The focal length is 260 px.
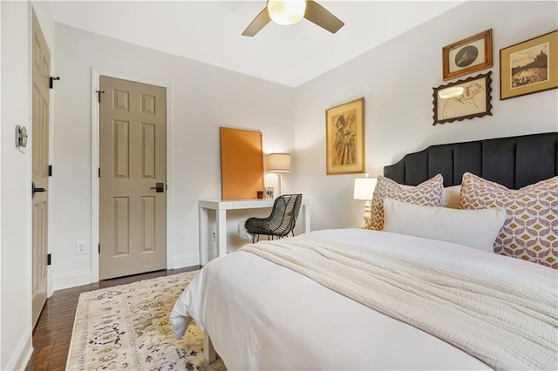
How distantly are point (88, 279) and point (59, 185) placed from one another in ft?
3.22

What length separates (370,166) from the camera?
10.2 ft

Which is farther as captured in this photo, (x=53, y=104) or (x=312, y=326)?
(x=53, y=104)

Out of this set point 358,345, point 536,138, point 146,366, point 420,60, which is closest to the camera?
point 358,345

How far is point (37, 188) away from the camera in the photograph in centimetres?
181

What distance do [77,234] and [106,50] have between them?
1.94m

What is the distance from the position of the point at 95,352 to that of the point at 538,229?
2508mm

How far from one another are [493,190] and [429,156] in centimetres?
84

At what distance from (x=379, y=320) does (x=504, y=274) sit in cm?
60

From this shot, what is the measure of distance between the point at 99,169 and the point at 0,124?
1677 millimetres

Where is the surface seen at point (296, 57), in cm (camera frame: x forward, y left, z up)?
(336, -22, 163)

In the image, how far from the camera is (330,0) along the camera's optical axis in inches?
90.4

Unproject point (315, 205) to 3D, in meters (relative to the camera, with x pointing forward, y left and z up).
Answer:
(3.89, -0.54, -0.29)

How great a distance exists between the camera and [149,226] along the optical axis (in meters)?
3.00

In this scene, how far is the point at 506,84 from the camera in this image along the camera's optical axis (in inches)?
81.6

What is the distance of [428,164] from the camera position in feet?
7.91

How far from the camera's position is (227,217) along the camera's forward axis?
361 cm

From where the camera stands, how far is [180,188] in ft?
10.5

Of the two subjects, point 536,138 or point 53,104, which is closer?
point 536,138

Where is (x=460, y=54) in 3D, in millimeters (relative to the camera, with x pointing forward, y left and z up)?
(2334, -1615, 1166)

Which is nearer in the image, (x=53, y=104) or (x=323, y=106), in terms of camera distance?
(x=53, y=104)

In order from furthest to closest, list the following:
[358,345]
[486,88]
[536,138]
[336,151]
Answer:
[336,151] → [486,88] → [536,138] → [358,345]

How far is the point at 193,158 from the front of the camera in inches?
130
